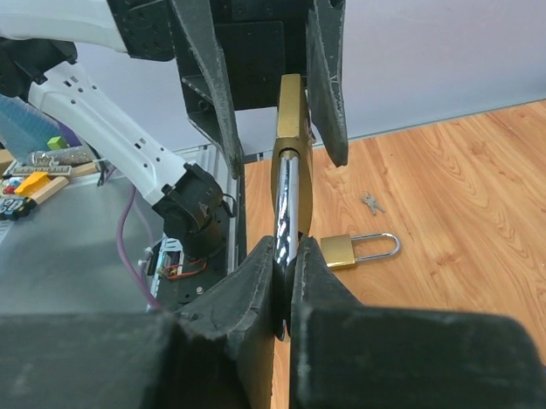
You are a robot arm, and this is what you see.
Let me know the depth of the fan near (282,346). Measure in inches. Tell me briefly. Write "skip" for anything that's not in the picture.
skip
Can you estimate how far the bright steel shackle near (286,194) is from the spot at pixel (342,255) (inches)? Answer in a sentence. Write "skip" for anything that's not in the picture.
The direct distance between the spot at pixel (342,255) and the bright steel shackle near (286,194) works out to 16.2 in.
